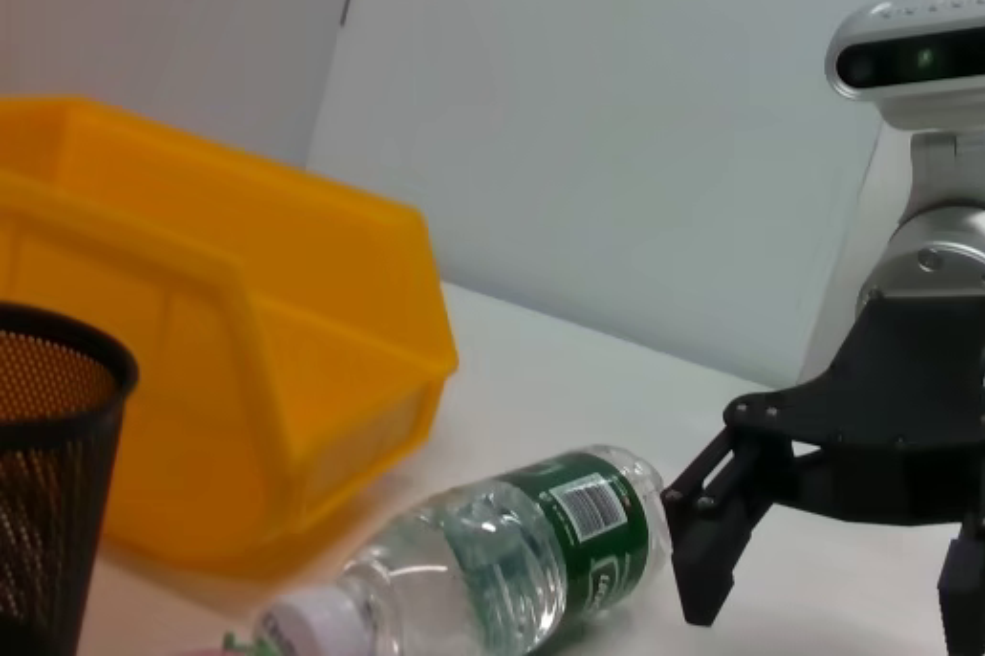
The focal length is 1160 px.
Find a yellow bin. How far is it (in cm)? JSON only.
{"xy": [213, 371], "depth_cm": 39.0}
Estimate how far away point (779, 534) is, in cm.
58.1
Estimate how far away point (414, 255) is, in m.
0.507
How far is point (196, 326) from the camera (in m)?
0.390
